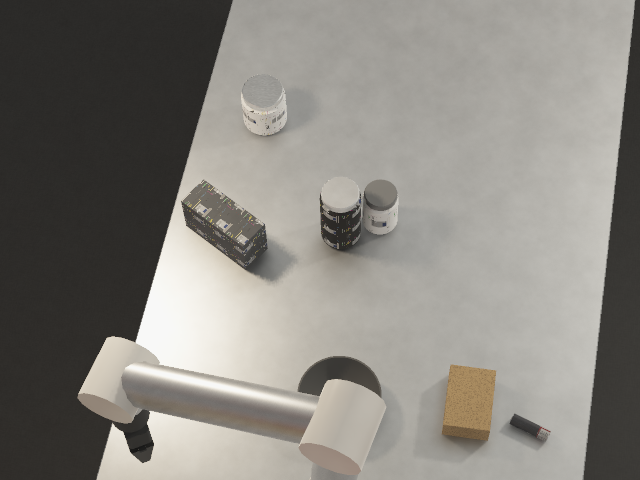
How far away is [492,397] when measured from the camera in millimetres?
2380

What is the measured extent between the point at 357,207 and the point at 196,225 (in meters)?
0.32

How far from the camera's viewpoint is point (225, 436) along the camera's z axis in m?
2.40

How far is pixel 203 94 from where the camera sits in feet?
12.78

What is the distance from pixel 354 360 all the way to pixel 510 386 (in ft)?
0.93

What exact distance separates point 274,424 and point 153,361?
0.26 meters

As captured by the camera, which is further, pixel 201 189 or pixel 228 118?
pixel 228 118

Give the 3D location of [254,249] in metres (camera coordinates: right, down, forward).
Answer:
(-0.122, 0.018, 2.533)

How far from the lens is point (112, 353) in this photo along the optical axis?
200.3 cm

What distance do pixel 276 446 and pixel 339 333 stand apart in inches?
9.60

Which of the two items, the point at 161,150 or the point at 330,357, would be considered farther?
the point at 161,150

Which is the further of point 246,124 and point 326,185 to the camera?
point 246,124

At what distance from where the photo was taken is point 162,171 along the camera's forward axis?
12.380 feet

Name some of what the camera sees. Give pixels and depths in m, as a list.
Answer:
- box [469, 402]: 2.377 m

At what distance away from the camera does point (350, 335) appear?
8.182 feet

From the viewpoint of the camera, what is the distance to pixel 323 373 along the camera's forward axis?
7.998 ft

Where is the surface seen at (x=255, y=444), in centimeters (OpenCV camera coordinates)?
(-11.3, 35.9, 239.7)

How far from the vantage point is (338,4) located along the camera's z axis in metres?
2.86
